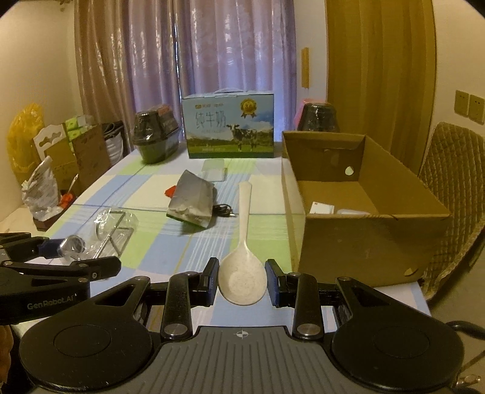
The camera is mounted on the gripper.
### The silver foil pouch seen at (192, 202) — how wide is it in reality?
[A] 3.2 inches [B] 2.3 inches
A

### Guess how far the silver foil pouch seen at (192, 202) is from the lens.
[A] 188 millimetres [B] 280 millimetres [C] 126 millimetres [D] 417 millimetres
D

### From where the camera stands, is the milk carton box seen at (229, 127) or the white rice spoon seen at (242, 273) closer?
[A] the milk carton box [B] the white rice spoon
B

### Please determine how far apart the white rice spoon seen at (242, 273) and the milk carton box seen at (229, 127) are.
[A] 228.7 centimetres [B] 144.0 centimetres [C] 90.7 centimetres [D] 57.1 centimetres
D

